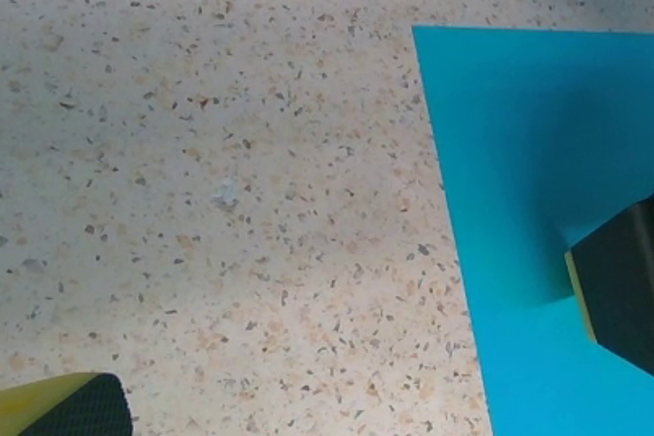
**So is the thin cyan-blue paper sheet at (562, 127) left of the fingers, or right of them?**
right

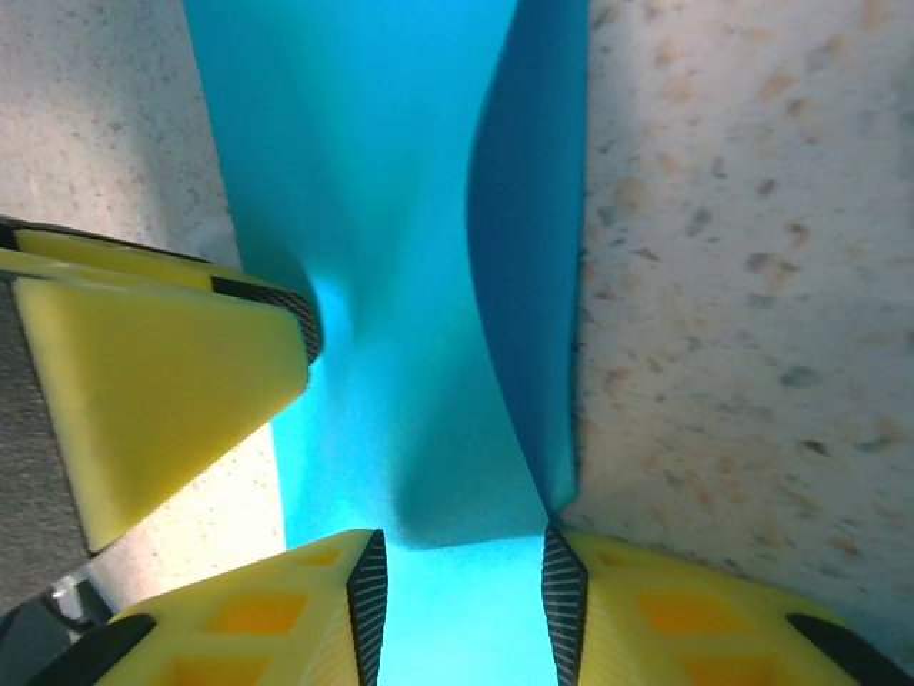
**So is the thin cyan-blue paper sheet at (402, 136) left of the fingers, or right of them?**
left

